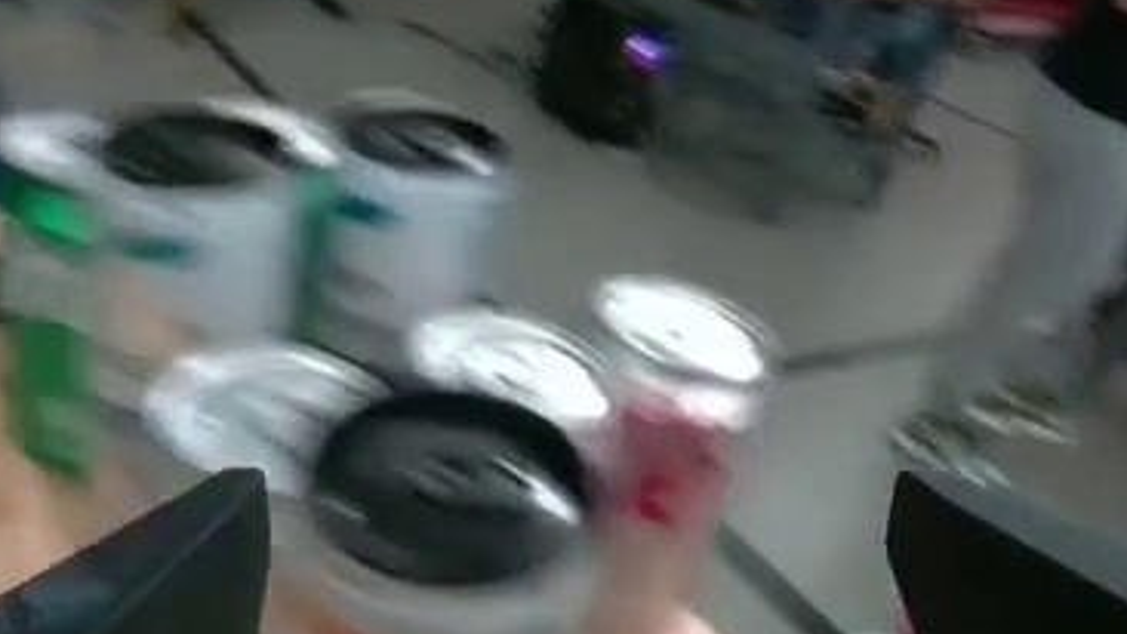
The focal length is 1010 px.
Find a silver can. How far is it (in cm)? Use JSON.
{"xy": [500, 355], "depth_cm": 27.6}
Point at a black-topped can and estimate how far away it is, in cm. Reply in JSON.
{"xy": [426, 607], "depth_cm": 15.3}
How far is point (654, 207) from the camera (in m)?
3.200
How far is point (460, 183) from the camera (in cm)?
29.5
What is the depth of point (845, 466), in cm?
217.3
